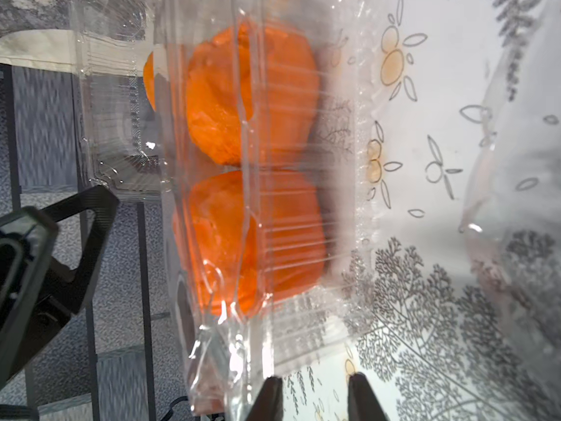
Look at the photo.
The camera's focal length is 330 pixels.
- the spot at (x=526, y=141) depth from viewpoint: 7.7cm
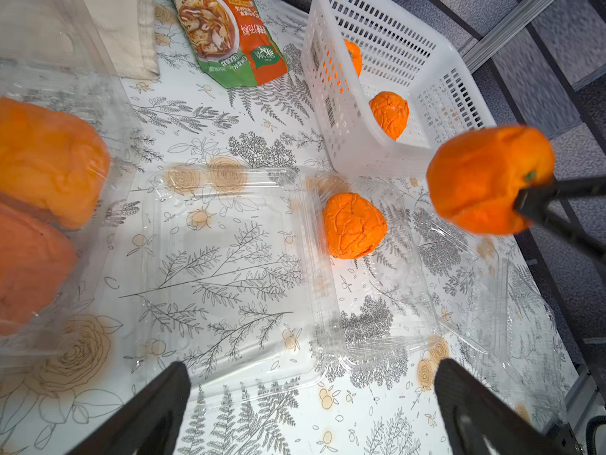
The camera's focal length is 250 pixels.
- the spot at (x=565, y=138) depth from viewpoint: 53.6cm
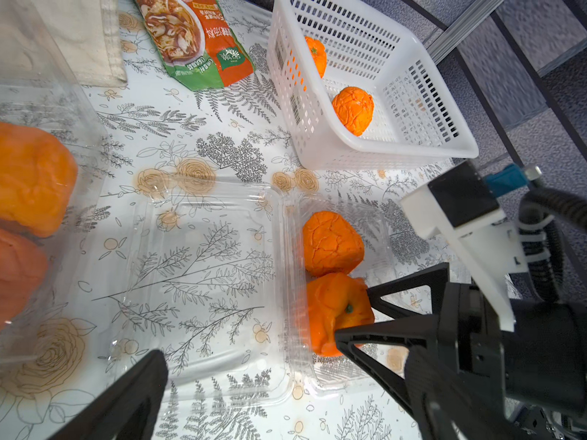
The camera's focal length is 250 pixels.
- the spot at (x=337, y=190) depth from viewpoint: 36.5cm
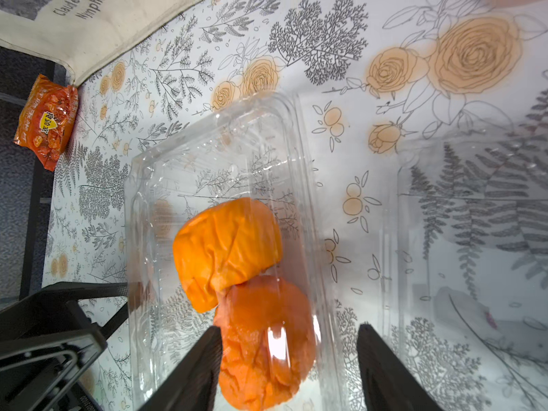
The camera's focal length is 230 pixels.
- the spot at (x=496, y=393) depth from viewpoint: 10.7cm
